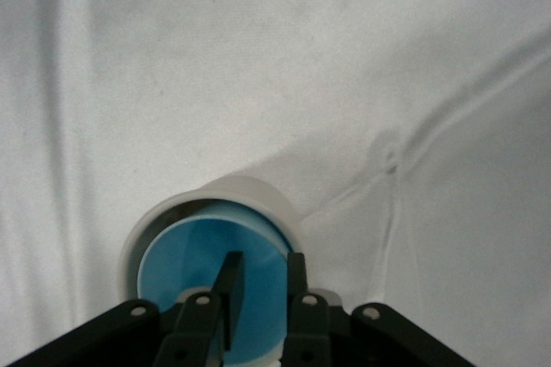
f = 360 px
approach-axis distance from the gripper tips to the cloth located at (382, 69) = 4 in
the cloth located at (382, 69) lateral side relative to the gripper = right
